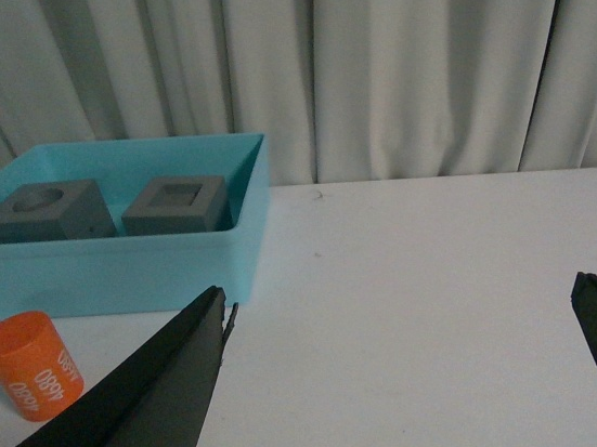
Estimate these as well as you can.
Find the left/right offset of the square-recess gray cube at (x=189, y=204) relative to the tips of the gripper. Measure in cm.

19 centimeters left

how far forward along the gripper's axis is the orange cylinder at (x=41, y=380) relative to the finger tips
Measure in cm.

around 14 centimeters

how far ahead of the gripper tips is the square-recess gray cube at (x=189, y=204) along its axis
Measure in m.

around 0.34 meters

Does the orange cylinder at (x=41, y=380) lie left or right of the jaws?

left

